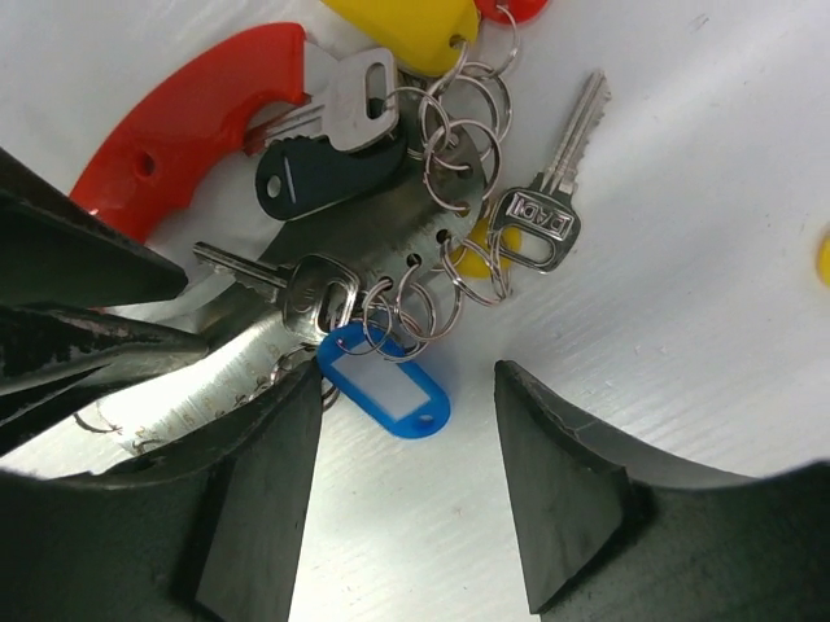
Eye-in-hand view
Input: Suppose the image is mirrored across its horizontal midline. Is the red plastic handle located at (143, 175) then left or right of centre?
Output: left
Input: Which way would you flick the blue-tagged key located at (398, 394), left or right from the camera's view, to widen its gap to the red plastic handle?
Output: right
